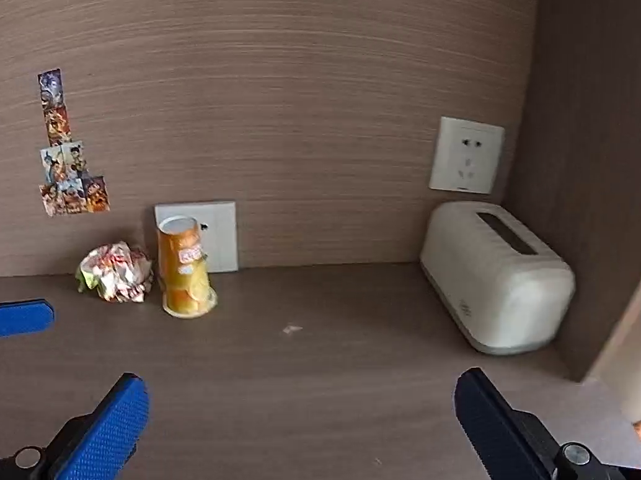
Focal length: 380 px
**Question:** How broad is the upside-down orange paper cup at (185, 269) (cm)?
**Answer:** Somewhere near 4.5 centimetres.

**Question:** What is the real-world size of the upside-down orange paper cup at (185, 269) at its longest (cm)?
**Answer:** Probably 9.5 centimetres.

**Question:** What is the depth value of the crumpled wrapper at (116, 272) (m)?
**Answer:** I'd estimate 0.342 metres.

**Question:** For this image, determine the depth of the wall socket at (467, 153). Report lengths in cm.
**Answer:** The depth is 37.0 centimetres.

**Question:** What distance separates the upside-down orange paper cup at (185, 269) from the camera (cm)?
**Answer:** It's 32.7 centimetres away.

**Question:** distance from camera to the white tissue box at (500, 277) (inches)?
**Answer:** It's roughly 11.1 inches from the lens.

